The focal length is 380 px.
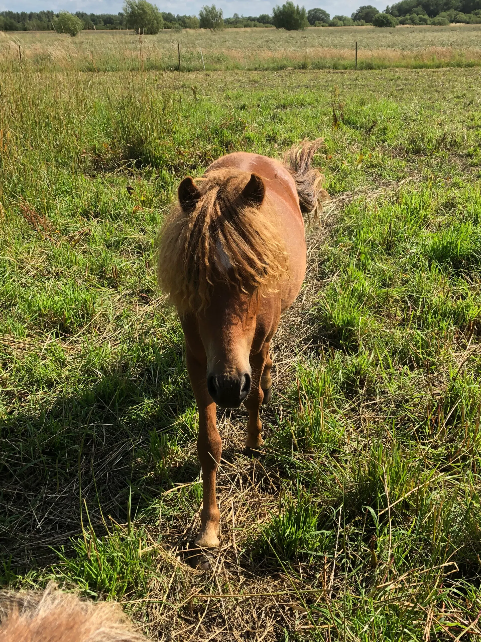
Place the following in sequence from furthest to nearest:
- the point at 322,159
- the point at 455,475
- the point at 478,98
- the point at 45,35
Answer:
the point at 45,35 → the point at 478,98 → the point at 322,159 → the point at 455,475

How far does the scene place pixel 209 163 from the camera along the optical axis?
5859 millimetres

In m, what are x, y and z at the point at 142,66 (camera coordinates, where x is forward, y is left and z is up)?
(5.62, 1.43, 3.73)

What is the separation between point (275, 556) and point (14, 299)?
2.92 meters

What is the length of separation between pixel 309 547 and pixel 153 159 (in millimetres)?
5450

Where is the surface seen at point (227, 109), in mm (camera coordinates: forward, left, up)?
(9125, 313, 5032)

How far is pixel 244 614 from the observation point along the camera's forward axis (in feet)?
5.51

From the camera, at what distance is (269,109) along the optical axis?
9172 millimetres

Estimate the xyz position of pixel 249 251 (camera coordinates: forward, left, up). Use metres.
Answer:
(1.62, -0.04, 0.29)

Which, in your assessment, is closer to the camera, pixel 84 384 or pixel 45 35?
pixel 84 384

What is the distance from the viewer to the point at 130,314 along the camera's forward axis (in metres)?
3.44

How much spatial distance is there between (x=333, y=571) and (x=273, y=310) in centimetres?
132

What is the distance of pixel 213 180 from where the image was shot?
181 cm

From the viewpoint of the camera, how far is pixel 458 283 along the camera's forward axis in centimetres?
354

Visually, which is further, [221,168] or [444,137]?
[444,137]

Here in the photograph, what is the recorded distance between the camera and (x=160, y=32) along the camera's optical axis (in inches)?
2044

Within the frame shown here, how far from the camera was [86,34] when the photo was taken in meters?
11.8

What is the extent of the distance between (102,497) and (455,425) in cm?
219

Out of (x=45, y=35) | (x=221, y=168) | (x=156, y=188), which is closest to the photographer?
(x=221, y=168)

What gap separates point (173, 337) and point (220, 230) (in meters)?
1.72

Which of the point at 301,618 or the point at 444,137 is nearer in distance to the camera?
the point at 301,618

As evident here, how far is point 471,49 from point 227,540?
30098 millimetres

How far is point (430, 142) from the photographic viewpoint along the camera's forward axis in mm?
6773
